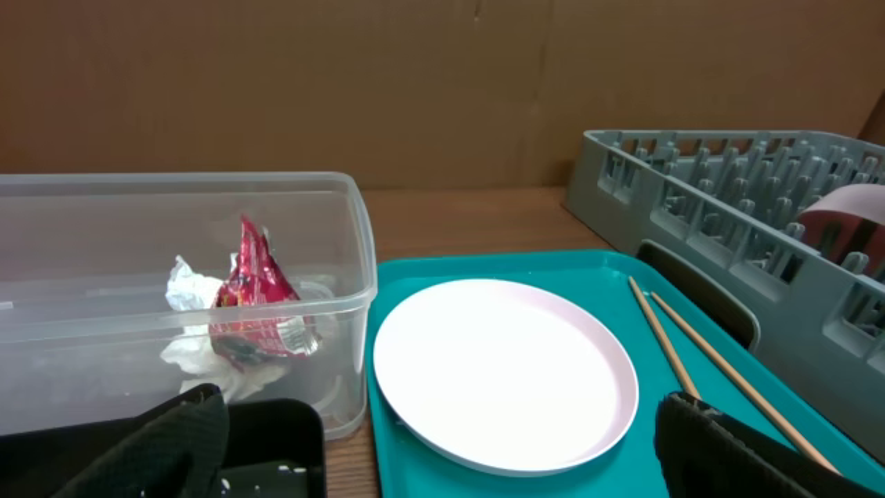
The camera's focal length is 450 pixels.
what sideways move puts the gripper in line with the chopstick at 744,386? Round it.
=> 0.23 metres to the right
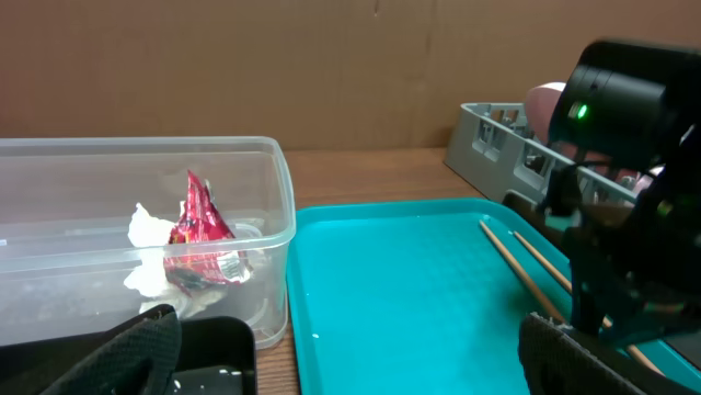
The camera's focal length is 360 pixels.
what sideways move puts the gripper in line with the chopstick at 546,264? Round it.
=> 0.21 metres to the right
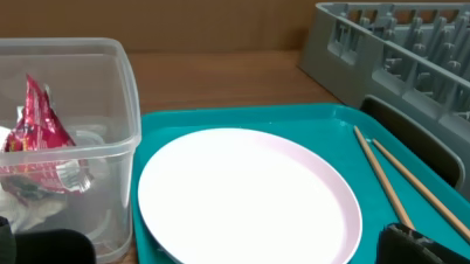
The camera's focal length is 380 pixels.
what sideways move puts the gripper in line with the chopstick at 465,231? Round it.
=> 0.23 metres to the right
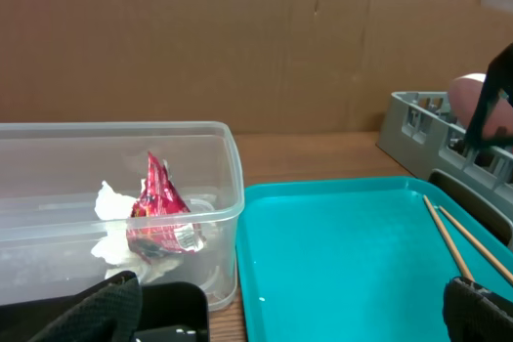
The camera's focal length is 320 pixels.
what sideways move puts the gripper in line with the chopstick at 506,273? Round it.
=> 0.23 metres to the right
